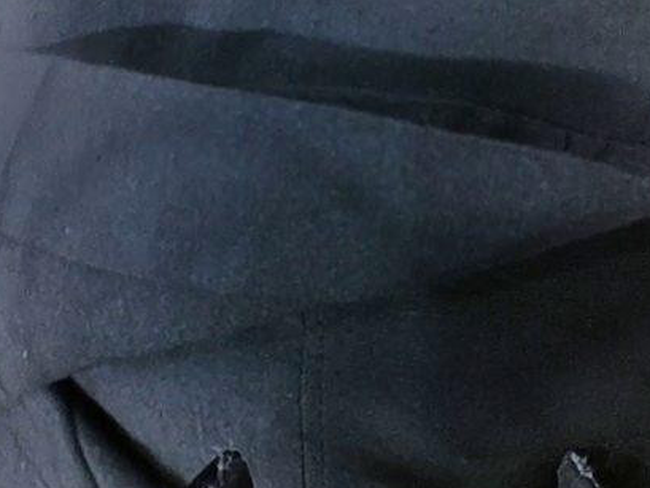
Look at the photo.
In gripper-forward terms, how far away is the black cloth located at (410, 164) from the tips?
2.0 centimeters

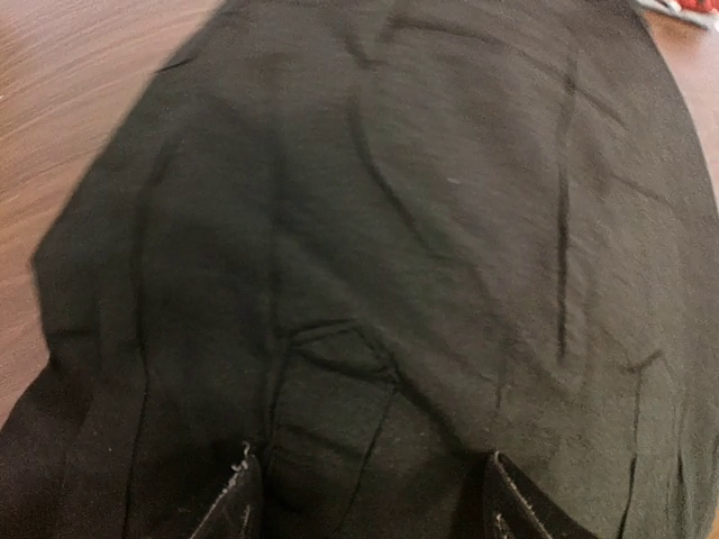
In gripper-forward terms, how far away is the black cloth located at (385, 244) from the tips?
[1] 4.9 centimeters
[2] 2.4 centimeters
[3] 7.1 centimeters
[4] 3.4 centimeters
[1]

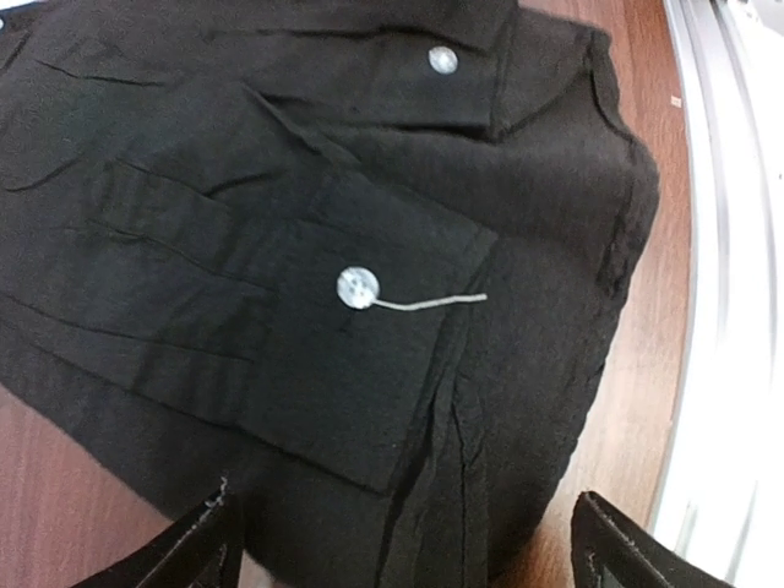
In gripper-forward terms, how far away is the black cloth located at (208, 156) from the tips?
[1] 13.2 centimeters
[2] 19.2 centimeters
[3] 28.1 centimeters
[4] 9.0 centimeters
[4]

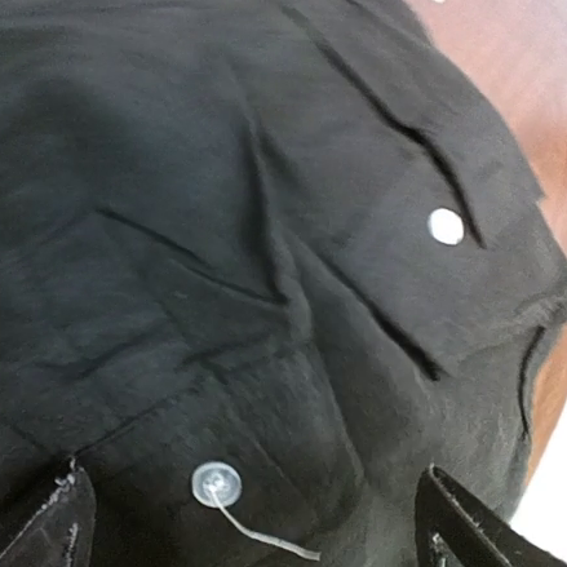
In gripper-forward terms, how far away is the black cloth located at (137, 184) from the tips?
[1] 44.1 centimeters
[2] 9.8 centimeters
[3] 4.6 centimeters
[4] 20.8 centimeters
[3]

